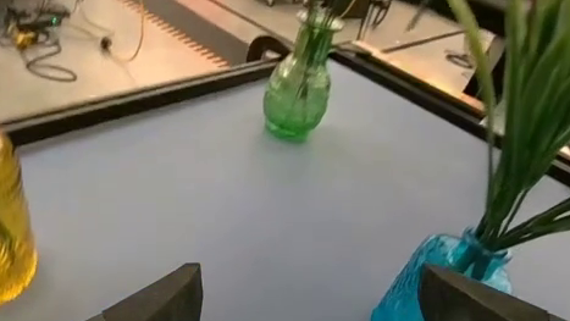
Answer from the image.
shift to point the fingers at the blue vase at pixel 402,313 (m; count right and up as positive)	0.07, -0.10
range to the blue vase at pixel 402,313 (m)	0.27
